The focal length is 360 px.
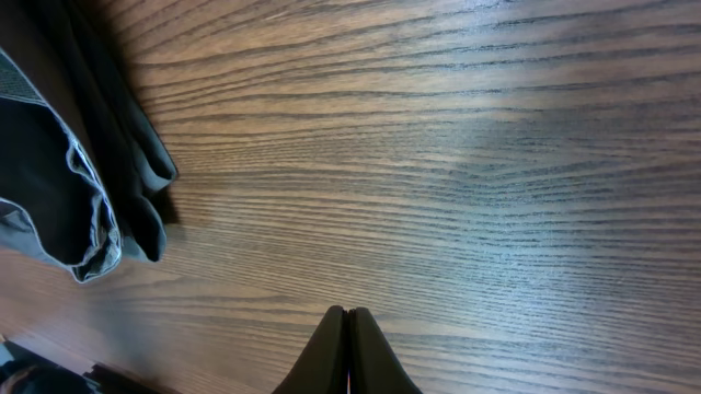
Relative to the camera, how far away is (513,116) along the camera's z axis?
0.435 feet

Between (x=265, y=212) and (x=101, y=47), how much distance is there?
0.466ft

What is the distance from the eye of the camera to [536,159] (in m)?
0.135

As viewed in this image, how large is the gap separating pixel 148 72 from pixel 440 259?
0.646ft

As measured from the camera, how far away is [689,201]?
120mm

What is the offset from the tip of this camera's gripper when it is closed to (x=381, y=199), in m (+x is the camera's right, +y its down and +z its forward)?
(0.017, -0.033, 0.080)

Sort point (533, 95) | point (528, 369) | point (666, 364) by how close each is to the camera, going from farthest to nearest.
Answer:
1. point (528, 369)
2. point (666, 364)
3. point (533, 95)

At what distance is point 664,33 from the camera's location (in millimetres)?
105

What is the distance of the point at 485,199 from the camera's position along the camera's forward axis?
15.1cm

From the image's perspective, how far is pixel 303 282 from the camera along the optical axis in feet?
0.748

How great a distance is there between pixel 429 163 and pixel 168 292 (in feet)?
0.906

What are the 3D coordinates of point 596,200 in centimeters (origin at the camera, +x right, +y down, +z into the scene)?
(9.3, 0.2, 13.2)

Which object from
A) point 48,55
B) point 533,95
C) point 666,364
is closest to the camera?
point 533,95

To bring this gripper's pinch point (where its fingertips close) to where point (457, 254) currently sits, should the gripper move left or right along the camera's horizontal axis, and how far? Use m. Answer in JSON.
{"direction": "right", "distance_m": 0.052}

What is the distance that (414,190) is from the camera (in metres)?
0.165

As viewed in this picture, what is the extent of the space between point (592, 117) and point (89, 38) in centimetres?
26.6

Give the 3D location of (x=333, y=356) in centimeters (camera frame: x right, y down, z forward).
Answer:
(-0.3, 3.0, 6.5)

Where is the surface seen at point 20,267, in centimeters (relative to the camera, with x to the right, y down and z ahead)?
(-44.9, 9.9, 48.3)

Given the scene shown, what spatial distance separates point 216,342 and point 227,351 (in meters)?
0.013

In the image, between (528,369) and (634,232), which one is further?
(528,369)

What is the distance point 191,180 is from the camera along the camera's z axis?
23.4 cm

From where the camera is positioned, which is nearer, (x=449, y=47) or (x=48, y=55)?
(x=449, y=47)

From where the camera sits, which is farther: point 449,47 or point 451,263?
point 451,263

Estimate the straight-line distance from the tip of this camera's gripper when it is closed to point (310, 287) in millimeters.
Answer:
136

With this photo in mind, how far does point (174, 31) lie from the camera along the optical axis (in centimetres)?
18.6

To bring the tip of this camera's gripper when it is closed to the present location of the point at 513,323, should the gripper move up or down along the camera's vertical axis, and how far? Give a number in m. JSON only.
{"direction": "down", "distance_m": 0.027}

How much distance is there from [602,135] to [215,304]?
282mm
